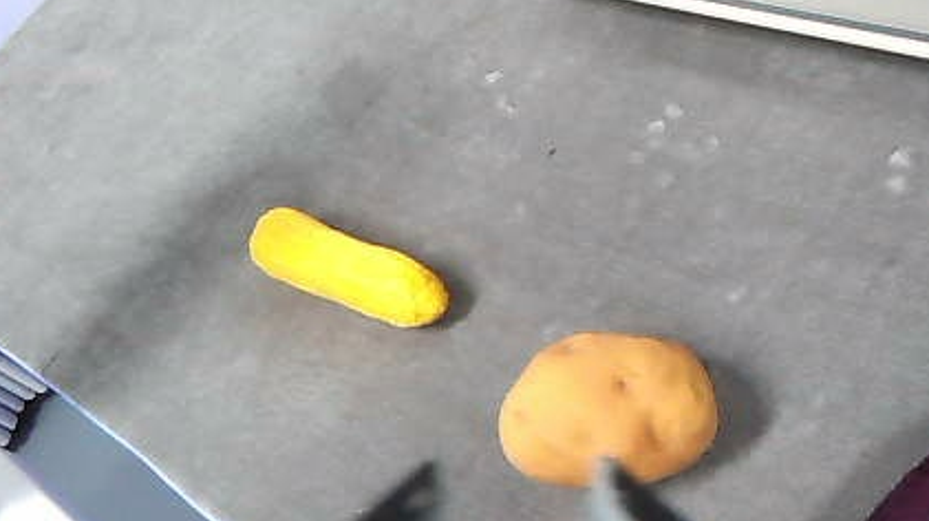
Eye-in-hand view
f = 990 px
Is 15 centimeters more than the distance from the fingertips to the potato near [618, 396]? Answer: No
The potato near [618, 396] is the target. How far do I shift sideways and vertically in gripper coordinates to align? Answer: 3.9 centimeters to the right / 10.4 centimeters down
